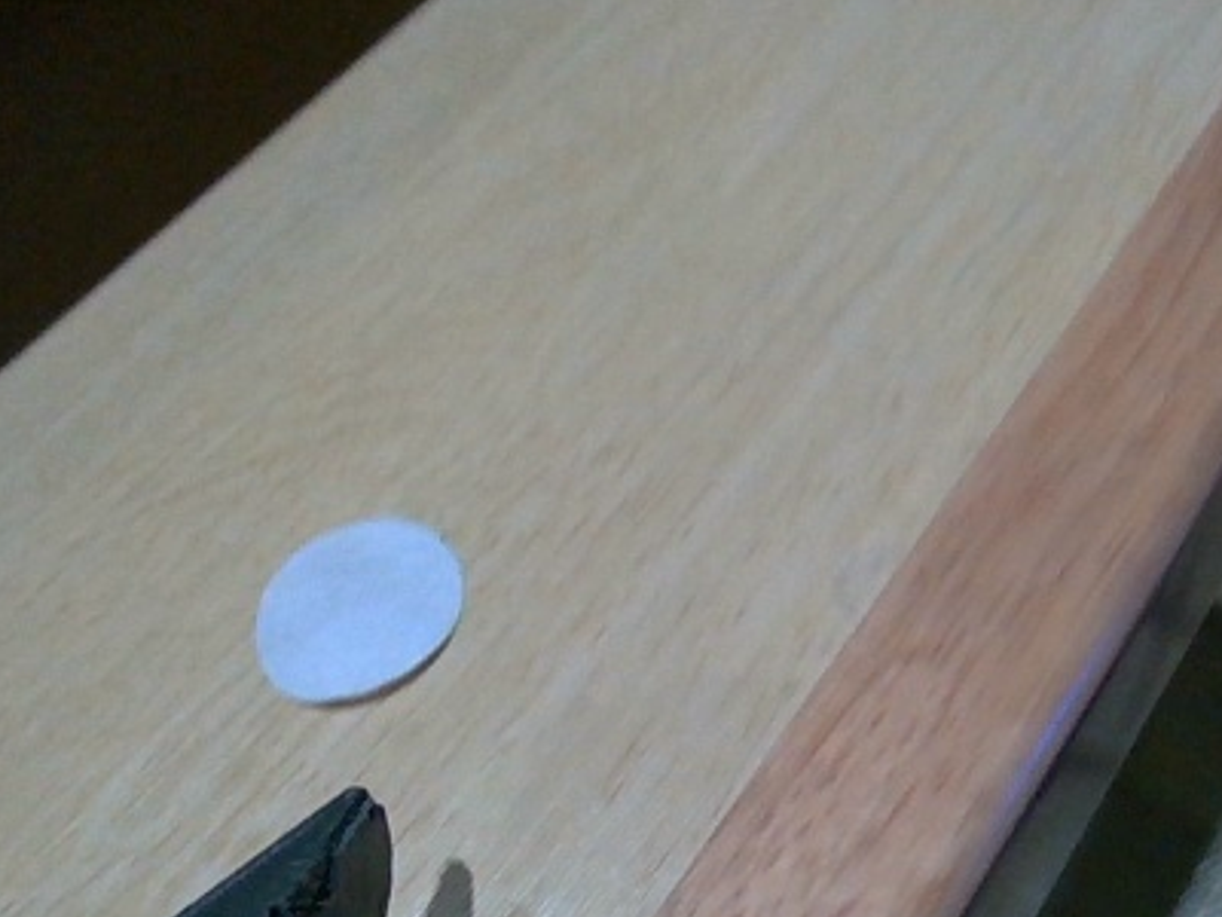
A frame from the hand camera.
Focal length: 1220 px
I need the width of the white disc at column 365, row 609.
roughly 2.5 cm
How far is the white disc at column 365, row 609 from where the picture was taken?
roughly 14.1 cm
